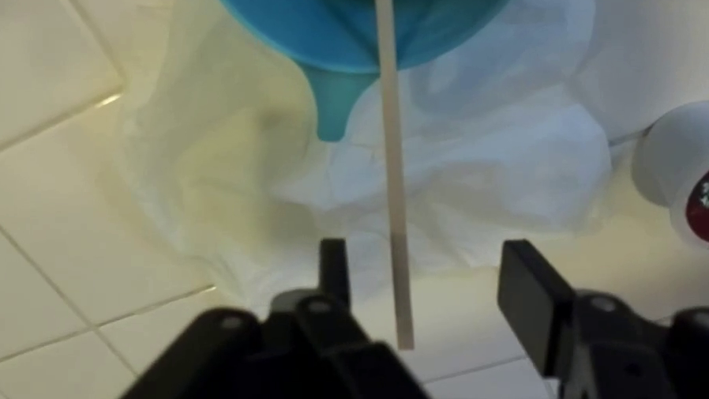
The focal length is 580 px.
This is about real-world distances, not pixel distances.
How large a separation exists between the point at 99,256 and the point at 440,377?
7.88 inches

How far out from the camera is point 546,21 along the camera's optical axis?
224 millimetres

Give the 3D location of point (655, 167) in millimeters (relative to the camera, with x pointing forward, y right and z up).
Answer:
(239, 120, 12)

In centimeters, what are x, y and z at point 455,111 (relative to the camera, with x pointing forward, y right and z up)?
(24.1, 4.1, 3.6)

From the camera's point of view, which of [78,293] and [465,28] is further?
[78,293]

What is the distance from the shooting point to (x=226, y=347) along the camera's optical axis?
0.353ft

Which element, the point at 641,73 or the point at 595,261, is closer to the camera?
the point at 641,73

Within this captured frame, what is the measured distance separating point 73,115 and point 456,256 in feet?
0.613

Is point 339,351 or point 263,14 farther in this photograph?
point 263,14

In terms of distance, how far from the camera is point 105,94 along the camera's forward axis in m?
0.248

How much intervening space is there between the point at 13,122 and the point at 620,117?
26.5 cm

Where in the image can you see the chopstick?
[393, 163]

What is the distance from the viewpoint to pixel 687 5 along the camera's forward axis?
0.223 metres

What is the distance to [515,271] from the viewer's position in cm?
16.0

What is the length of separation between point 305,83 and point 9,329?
240mm

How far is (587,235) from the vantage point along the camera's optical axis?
277 millimetres

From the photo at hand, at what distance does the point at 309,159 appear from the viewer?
235 millimetres

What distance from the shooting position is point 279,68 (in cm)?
22.9
